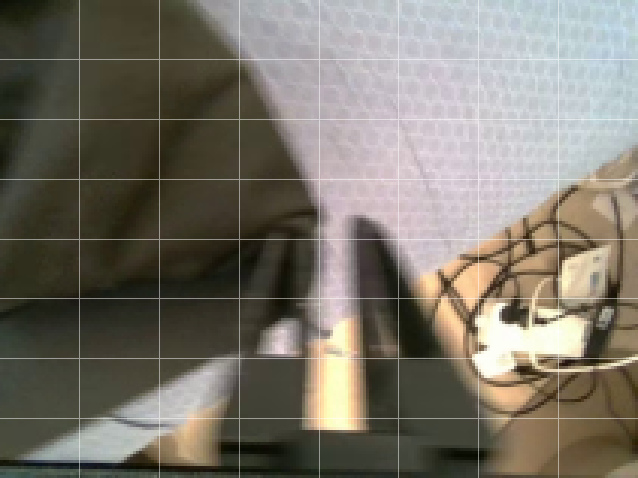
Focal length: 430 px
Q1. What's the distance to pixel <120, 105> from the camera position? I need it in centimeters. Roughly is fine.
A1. Its depth is about 14 centimetres.

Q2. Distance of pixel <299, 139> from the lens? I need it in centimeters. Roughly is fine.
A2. Pixel <299, 139> sits about 19 centimetres away.

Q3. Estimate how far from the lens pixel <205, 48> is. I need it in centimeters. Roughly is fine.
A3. 14 centimetres.

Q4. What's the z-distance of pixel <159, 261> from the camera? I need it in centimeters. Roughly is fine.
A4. The camera is 16 centimetres from pixel <159, 261>.

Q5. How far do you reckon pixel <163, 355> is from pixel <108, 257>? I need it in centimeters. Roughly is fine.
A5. About 5 centimetres.

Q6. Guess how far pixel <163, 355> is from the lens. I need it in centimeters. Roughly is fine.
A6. 17 centimetres or so.

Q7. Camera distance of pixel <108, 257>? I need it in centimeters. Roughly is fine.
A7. 16 centimetres from the camera.

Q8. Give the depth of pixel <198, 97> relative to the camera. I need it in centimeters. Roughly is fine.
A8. It's 15 centimetres away.

